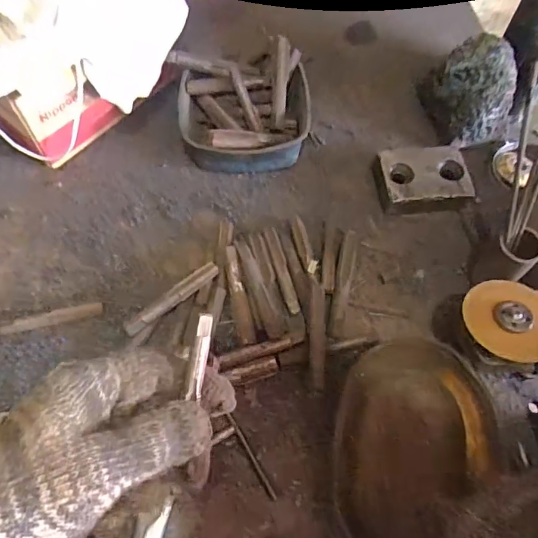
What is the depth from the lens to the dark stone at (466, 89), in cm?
56.4
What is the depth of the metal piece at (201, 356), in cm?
27.5
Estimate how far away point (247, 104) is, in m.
0.530
